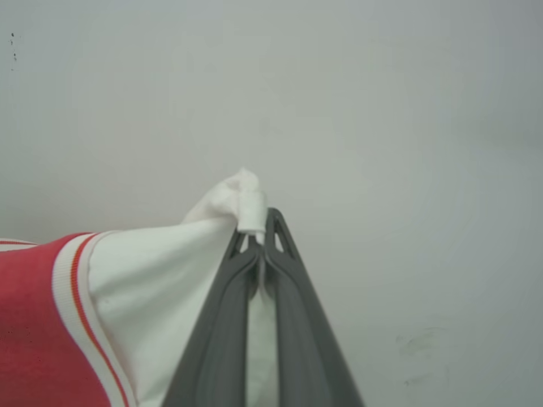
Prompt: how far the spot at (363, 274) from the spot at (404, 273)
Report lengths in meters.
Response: approx 0.07 m

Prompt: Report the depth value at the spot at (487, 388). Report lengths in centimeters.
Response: Around 57 cm.

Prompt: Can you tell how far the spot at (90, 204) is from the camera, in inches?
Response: Around 16 in.

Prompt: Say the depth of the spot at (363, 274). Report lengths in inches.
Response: Approximately 18 in.

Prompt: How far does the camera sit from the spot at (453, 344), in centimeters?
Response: Depth: 53 cm.

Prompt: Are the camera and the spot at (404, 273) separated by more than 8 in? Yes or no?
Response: yes

